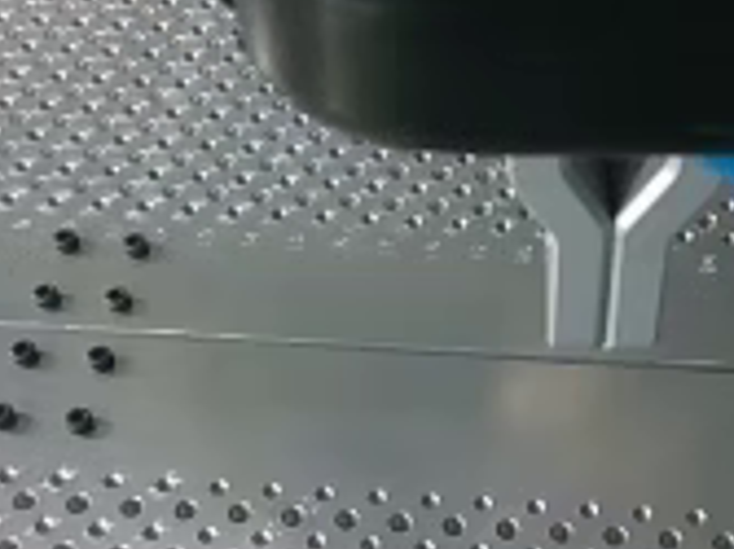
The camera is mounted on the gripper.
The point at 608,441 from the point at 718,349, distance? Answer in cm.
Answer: Approximately 6.6 centimetres.
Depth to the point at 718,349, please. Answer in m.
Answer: About 0.535 metres.
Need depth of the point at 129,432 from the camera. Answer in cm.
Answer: Somewhere near 52.9 centimetres.
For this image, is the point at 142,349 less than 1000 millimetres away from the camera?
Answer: Yes
